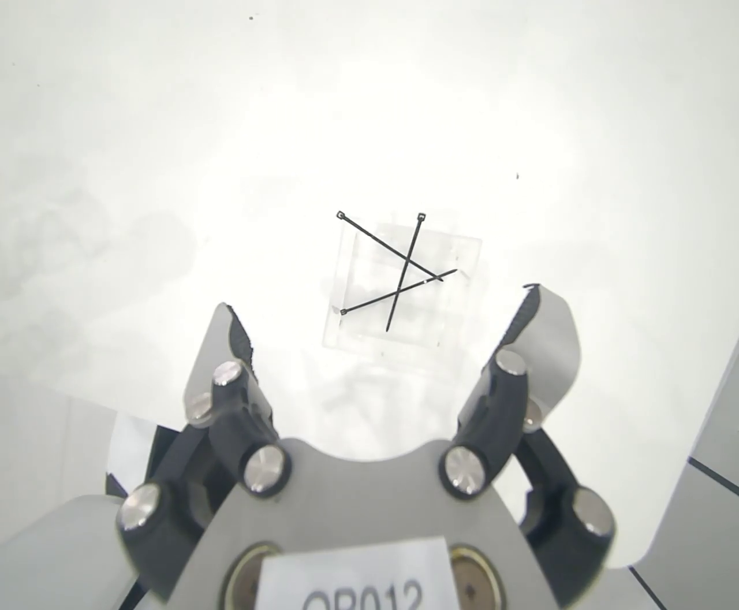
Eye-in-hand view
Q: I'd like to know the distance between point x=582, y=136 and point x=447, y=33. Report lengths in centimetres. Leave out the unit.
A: 12.6
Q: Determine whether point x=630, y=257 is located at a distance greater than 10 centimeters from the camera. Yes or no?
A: Yes
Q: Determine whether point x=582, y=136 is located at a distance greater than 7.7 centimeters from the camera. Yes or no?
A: Yes
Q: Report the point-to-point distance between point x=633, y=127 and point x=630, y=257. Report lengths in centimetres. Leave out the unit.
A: 9.3
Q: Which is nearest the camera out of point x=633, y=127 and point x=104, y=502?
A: point x=633, y=127
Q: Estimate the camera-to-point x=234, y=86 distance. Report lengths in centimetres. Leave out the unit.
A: 21.0
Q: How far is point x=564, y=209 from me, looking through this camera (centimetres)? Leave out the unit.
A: 19.6
